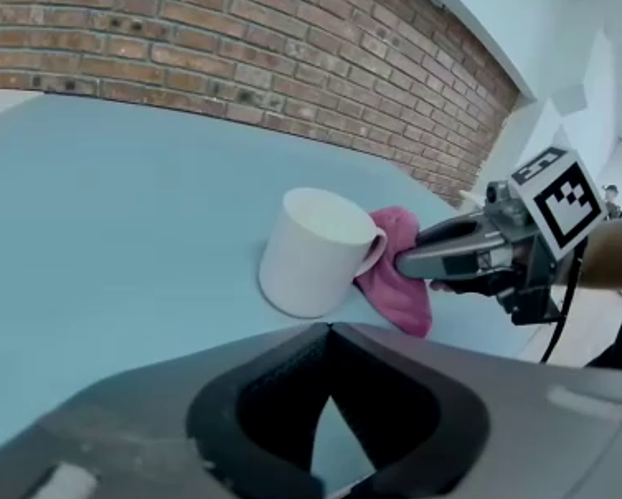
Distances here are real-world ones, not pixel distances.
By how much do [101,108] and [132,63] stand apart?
14.6 centimetres

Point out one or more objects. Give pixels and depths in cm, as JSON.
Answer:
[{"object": "brick wall", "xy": [198, 17], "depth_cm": 41.7}, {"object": "white mug", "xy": [314, 251], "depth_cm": 18.1}, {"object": "pink cloth", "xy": [403, 304], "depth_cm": 25.0}]

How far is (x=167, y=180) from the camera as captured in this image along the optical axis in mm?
307

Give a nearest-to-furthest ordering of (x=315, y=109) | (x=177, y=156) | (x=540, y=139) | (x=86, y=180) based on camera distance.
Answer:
(x=86, y=180) → (x=177, y=156) → (x=315, y=109) → (x=540, y=139)

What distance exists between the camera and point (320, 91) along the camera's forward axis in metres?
0.658

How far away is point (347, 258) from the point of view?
187 millimetres

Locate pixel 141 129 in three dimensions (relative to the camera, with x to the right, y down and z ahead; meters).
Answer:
(-0.342, -0.222, 0.402)

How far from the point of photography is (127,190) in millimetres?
260

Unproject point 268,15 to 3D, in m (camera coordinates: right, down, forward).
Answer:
(-0.119, -0.596, 0.465)

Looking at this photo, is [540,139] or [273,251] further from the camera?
[540,139]

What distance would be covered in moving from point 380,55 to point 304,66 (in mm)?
266

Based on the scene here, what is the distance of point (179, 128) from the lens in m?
0.471

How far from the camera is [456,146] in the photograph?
1017 mm

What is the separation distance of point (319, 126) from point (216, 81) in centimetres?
34.5

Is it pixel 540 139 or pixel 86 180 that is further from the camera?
pixel 540 139

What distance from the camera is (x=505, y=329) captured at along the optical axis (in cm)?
28.7

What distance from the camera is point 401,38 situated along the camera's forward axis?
602 mm

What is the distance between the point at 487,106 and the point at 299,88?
0.970 m
